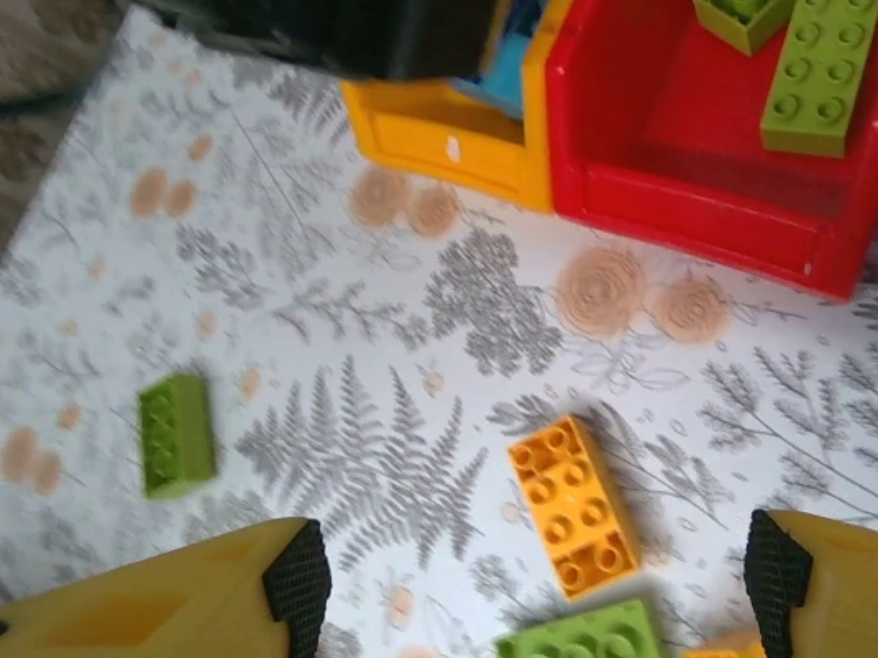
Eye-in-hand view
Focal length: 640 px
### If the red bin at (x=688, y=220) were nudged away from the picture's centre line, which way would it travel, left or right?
right

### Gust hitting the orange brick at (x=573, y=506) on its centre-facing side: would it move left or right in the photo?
right

